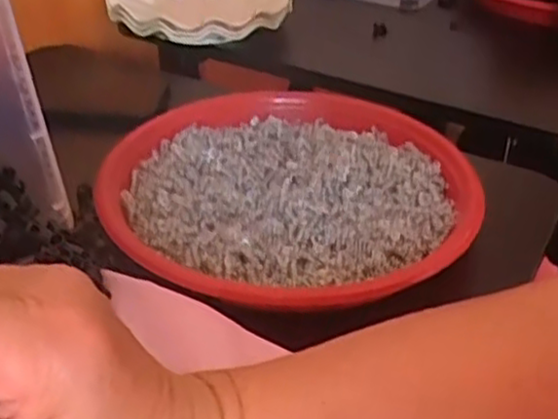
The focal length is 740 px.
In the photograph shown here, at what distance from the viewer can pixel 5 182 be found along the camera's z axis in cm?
42.8

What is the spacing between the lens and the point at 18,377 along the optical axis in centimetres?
20.1

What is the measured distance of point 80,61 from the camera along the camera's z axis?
682 mm

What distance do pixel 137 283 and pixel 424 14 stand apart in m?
0.51

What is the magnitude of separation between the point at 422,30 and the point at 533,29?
0.383ft

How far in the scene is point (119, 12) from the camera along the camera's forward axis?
0.69 metres

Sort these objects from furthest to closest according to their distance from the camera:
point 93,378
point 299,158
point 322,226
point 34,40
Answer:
point 34,40, point 299,158, point 322,226, point 93,378

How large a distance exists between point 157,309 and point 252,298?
0.05 meters

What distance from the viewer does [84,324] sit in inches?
8.15

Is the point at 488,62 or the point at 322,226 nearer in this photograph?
the point at 322,226

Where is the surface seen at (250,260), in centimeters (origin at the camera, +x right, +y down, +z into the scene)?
(-1.6, 2.9, 42.7)

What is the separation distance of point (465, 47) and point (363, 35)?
114 mm

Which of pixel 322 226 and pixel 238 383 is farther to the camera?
pixel 322 226

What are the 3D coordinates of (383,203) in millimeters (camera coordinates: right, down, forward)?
(66, -4, 468)

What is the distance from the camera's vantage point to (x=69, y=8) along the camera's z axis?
75.2 cm

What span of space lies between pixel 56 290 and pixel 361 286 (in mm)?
202

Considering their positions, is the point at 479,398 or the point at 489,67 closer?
the point at 479,398

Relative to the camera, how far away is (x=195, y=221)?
0.45 m

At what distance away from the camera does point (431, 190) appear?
482mm

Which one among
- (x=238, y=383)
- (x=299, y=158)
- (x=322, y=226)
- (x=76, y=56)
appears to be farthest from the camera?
(x=76, y=56)

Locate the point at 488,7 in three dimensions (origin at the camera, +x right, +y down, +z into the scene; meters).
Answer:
(0.229, -0.221, 0.800)

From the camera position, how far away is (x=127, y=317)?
40.3cm

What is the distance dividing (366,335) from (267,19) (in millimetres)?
456
